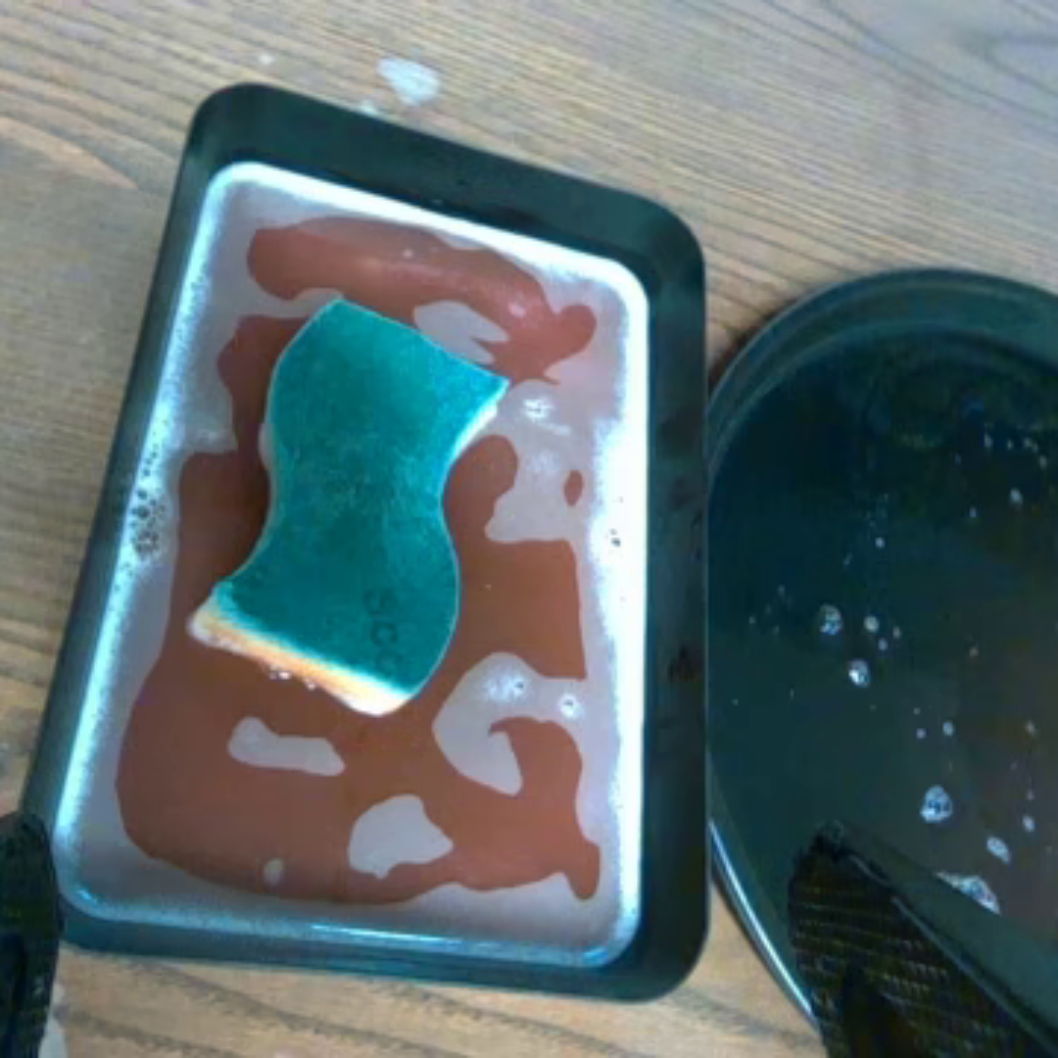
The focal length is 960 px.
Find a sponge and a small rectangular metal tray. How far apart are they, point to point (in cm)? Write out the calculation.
Sponge: pixel (333, 606), depth ≈ 27.4 cm
Small rectangular metal tray: pixel (451, 839), depth ≈ 28.5 cm
Difference across the image ≈ 7.8 cm
Depth difference = 28.5 - 27.4 = 1.1 cm
Distance = √(difference across the image² + depth difference²) = √(7.8² + 1.1²) = 7.9 cm
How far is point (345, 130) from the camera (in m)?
0.335
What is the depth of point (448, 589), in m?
0.290
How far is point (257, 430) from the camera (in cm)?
31.3
